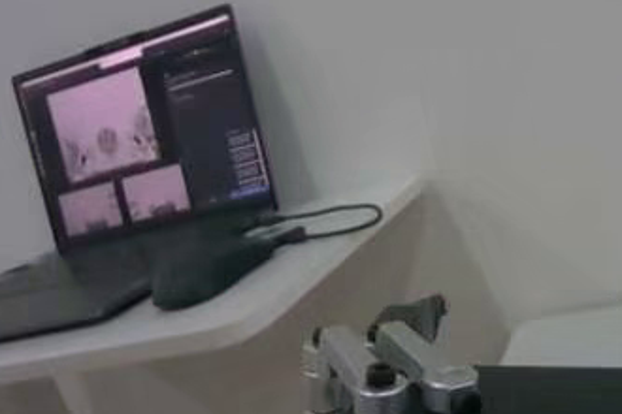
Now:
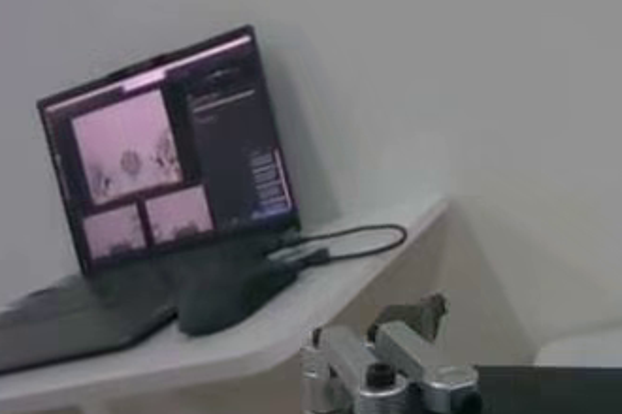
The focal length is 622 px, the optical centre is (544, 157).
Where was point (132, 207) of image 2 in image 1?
[109, 185]
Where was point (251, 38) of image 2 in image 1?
[229, 17]
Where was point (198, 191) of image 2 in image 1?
[176, 169]
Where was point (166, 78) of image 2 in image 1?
[143, 56]
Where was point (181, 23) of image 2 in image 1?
[159, 0]
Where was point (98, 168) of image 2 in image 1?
[75, 145]
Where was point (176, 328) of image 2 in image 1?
[150, 303]
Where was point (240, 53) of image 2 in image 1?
[218, 32]
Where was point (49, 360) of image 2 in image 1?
[23, 334]
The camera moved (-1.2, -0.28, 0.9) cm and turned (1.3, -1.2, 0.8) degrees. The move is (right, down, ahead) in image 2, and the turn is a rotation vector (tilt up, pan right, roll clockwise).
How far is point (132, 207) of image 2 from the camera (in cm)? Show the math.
Match in image 1: (109, 185)
Lens distortion: small
Without the rotation = (109, 185) rotated by (-1.3, 1.2, -0.8) degrees = (128, 205)
Parallax in x = 128 - 132 = -4 px, too small to triangulate
Depth ~ 79.8 cm
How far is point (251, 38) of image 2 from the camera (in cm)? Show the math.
Match in image 1: (229, 17)
Lens distortion: small
Without the rotation = (229, 17) rotated by (-1.3, 1.2, -0.8) degrees = (245, 37)
Parallax in x = 245 - 251 = -6 px, too small to triangulate
Depth ~ 72.5 cm
